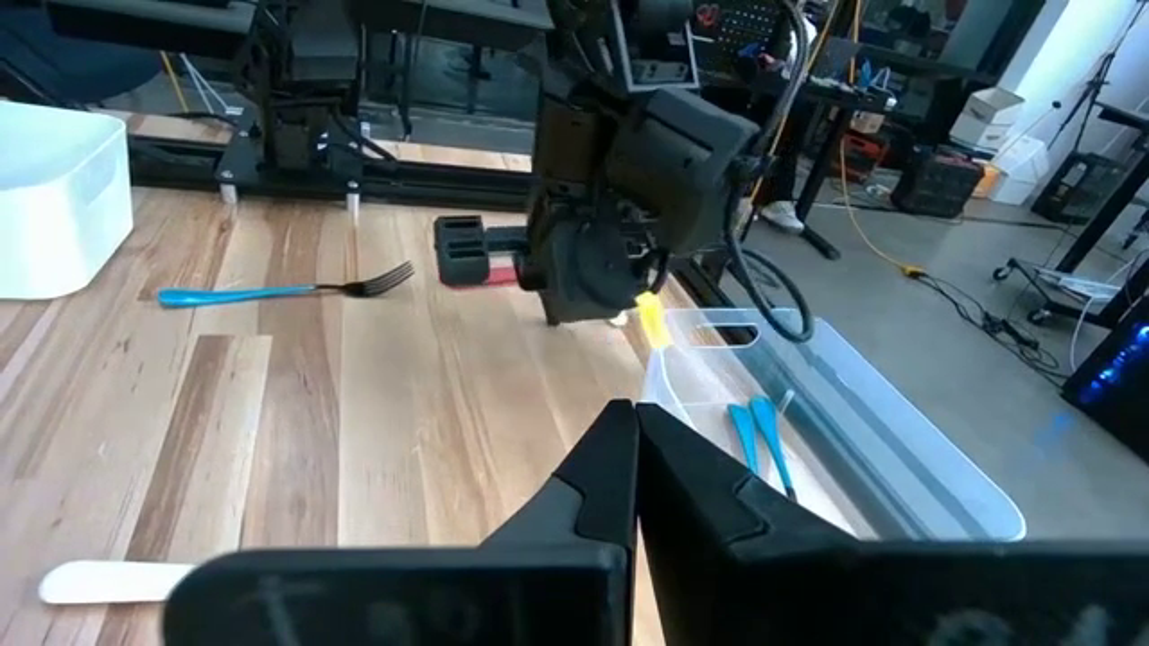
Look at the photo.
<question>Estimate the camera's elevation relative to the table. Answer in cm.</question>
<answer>~27.3 centimeters</answer>
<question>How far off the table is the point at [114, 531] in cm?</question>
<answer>~0.0 centimeters</answer>
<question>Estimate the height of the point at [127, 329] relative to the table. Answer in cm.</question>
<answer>~0.0 centimeters</answer>
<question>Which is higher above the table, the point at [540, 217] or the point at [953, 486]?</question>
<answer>The point at [540, 217]</answer>
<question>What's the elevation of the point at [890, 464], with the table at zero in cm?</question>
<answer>~4.5 centimeters</answer>
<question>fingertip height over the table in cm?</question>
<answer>~20.2 centimeters</answer>
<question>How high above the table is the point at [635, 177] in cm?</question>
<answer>~17.5 centimeters</answer>
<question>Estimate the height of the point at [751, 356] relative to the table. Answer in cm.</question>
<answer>~4.4 centimeters</answer>
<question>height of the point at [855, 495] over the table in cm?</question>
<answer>~1.5 centimeters</answer>
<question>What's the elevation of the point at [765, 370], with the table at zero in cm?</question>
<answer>~3.3 centimeters</answer>
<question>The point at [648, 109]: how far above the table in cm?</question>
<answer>~20.7 centimeters</answer>
